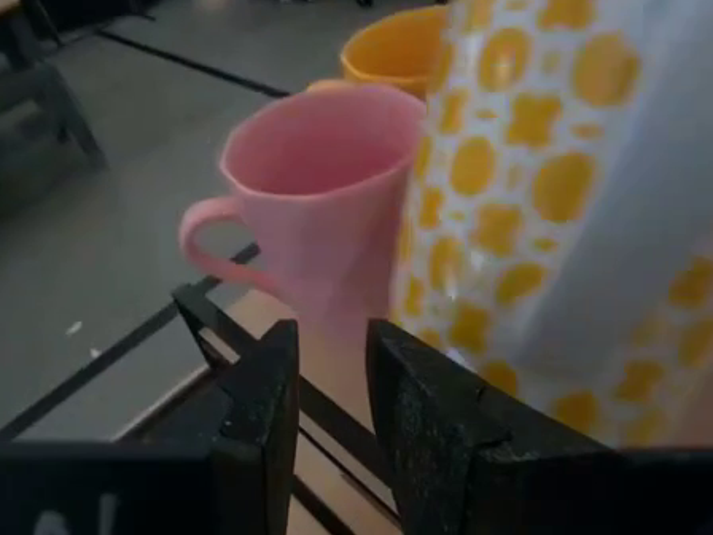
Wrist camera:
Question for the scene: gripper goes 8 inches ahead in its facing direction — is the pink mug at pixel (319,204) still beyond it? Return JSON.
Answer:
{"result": false}
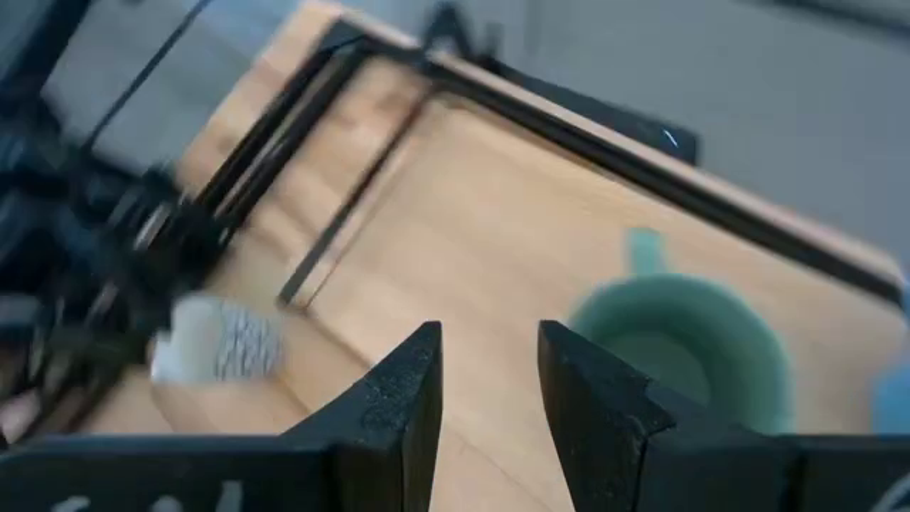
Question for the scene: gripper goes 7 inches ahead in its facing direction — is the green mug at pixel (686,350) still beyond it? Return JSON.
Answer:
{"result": false}
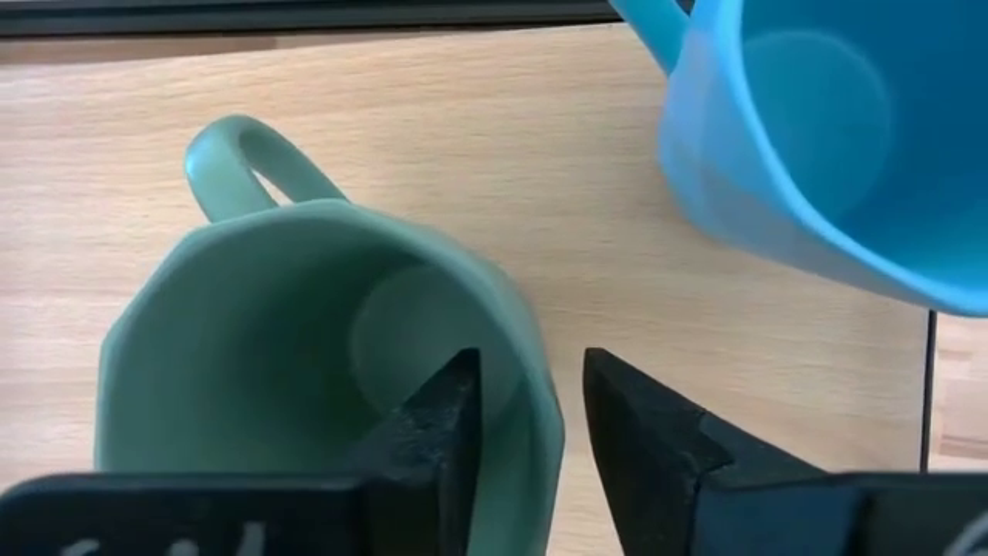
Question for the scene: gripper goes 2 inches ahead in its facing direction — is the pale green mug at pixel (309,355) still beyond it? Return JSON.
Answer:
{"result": false}
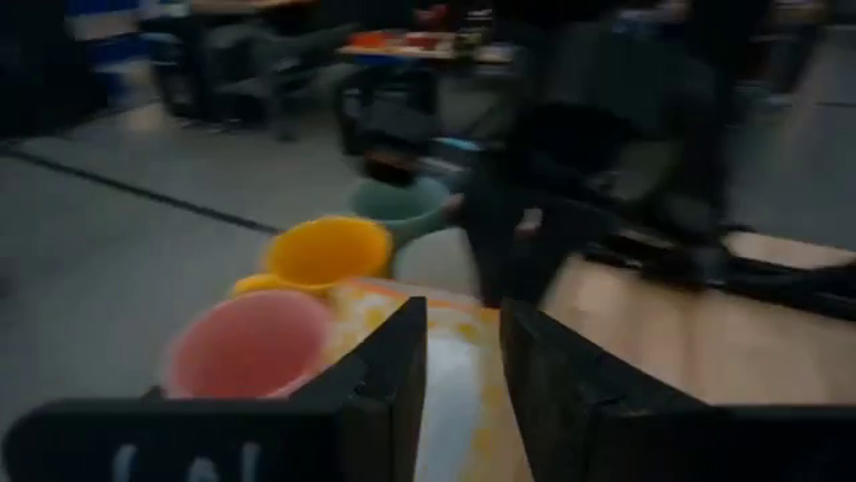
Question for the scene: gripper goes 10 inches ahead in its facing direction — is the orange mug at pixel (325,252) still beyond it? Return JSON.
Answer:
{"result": false}
